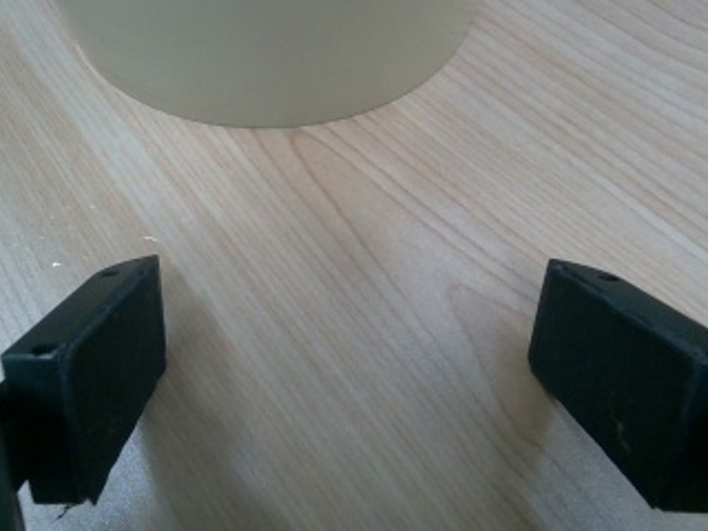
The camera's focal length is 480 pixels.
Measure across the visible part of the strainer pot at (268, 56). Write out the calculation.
Real size ~ 10.3 cm
Edge pixels: (91, 64), (445, 64)
Size in the image = 445 - 91 = 354 px
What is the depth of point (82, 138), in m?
0.131
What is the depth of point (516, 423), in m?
0.096
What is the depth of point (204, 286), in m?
0.110
